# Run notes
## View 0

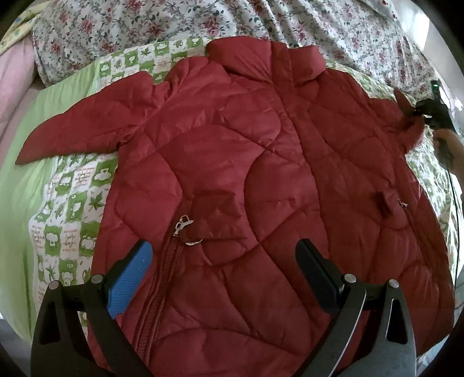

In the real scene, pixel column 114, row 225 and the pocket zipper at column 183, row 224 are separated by 2.9 in, point to point.
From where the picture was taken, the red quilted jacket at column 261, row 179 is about 7.1 in away.
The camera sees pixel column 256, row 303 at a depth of 4.9 in.
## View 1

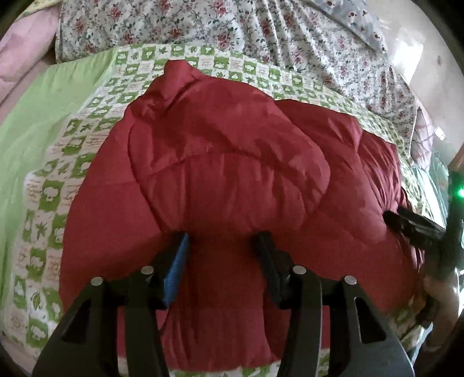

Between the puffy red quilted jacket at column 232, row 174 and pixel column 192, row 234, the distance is 1.9 in.
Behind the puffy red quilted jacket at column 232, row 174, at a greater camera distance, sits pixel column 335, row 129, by 2.3 in.
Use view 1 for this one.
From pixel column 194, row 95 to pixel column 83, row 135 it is 8.6 in.
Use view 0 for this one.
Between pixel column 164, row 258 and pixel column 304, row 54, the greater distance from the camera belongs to pixel column 304, row 54.
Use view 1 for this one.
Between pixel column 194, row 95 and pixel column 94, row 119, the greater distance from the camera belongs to pixel column 94, row 119.
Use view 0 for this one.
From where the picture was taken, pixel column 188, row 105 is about 8.6 in away.
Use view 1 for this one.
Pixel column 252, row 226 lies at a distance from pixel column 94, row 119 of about 12.9 in.
